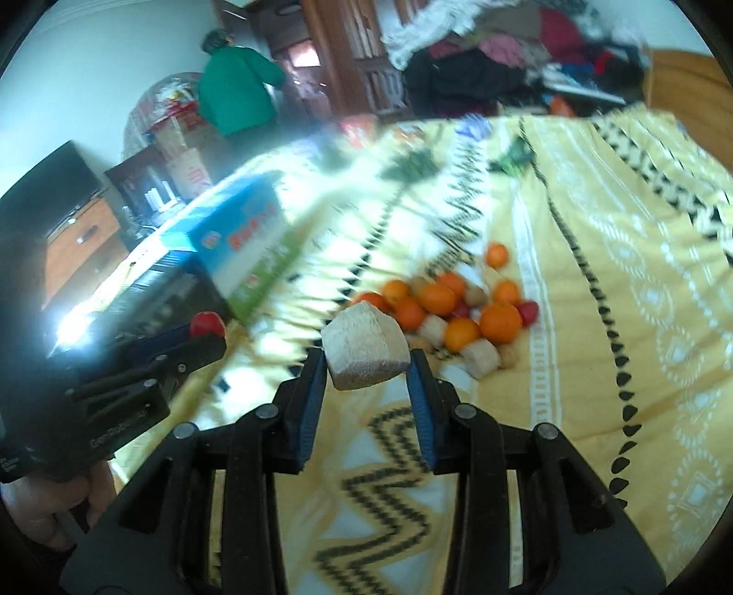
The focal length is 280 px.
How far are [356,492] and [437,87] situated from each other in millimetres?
1563

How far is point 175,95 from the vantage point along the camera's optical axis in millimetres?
1254

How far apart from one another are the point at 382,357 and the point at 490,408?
6.38 inches

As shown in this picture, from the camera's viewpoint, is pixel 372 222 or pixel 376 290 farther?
pixel 372 222

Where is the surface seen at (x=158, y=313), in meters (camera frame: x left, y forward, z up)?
(0.211, 0.236, -0.022)

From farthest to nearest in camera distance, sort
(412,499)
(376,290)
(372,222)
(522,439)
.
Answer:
(372,222), (376,290), (412,499), (522,439)

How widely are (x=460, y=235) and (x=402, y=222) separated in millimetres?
95

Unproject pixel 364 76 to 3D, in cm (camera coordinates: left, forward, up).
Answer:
(-1.8, 155.8, 151.2)

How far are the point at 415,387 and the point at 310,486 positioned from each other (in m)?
0.17

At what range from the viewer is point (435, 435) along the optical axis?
0.07m

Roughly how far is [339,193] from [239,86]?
3.669ft

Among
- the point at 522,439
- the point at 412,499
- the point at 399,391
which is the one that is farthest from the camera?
the point at 399,391

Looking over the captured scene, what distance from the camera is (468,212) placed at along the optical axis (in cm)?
45.4

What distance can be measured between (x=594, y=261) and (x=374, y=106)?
1912 mm

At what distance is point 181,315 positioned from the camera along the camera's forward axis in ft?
0.87

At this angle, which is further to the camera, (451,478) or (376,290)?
(376,290)

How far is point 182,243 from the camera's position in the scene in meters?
0.28

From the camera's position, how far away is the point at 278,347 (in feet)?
1.00

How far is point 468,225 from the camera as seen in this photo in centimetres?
42.6

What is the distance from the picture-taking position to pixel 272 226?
40.3 cm

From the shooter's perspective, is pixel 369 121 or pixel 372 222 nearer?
pixel 372 222

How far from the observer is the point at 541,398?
197 mm

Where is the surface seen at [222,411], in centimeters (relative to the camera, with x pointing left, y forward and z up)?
(15.3, 26.2, -13.1)
